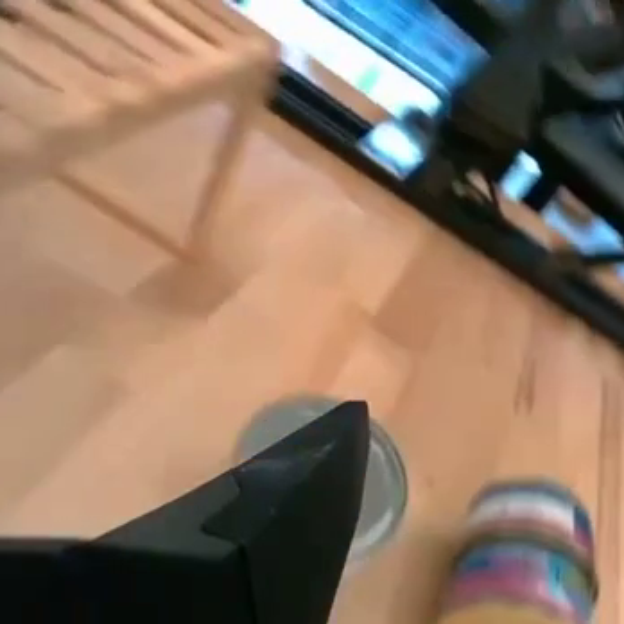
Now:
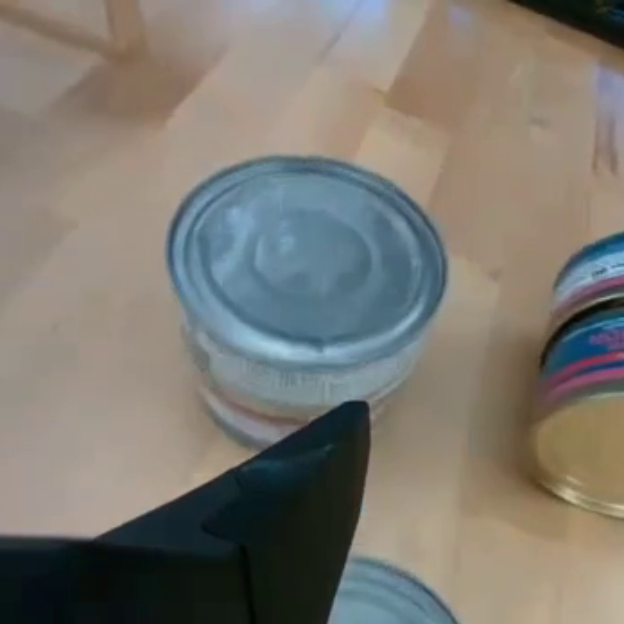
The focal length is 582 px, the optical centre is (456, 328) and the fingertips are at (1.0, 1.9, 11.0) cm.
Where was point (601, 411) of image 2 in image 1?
[486, 620]
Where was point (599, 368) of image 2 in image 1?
[491, 583]
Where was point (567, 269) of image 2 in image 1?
[482, 496]
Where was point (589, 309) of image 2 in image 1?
[492, 538]
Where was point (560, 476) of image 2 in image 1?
out of view
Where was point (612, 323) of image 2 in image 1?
[505, 552]
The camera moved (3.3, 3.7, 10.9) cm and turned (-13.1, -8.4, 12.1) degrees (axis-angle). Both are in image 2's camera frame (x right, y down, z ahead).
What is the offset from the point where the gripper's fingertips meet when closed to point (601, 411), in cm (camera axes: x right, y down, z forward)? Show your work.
Match in image 1: (486, 620)
Lens distortion: small
Corrected for the turn = (486, 620) rotated by (13.1, 8.4, -12.1) degrees = (611, 453)
Parallax in y = 453 - 411 = 42 px
Pixels from centre = 453 - 328 = 125 px
Depth = (focal length * move down - pixels from centre * move ahead) / parallax = (582 * 3.7 - 125 * 10.9) / 42 = (2153.4 - 1362.5) / 42 = 790.9 / 42 = 18.8 cm
Right of the camera = (x - centre x) * depth / focal length = (601 - 456) * 18.8 / 582 = 4.7 cm
Down from the camera = (y - centre y) * depth / focal length = (411 - 328) * 18.8 / 582 = 2.7 cm
From the fingertips = (right, down, depth) - fingertips = (4.7, 2.7, 18.8) - (1.0, 1.9, 11.0) = (3.7, 0.8, 7.8) cm
Is that point where the fingertips would close? no
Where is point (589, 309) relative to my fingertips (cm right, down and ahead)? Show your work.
Match in image 1: (492, 538)
Lens distortion: small
Corrected for the turn = (492, 538) rotated by (13.1, 8.4, -12.1) degrees = (603, 380)
Parallax in y = 380 - 309 = 71 px
Pixels from centre = 380 - 328 = 52 px
Depth = (focal length * move down - pixels from centre * move ahead) / parallax = (582 * 3.7 - 52 * 10.9) / 71 = (2153.4 - 566.8) / 71 = 1586.6 / 71 = 22.3 cm
Right of the camera = (x - centre x) * depth / focal length = (589 - 456) * 22.3 / 582 = 5.1 cm
Down from the camera = (y - centre y) * depth / focal length = (309 - 328) * 22.3 / 582 = -0.7 cm
From the fingertips = (right, down, depth) - fingertips = (5.1, -0.7, 22.3) - (1.0, 1.9, 11.0) = (4.1, -2.6, 11.3) cm
Is that point where the fingertips would close? no
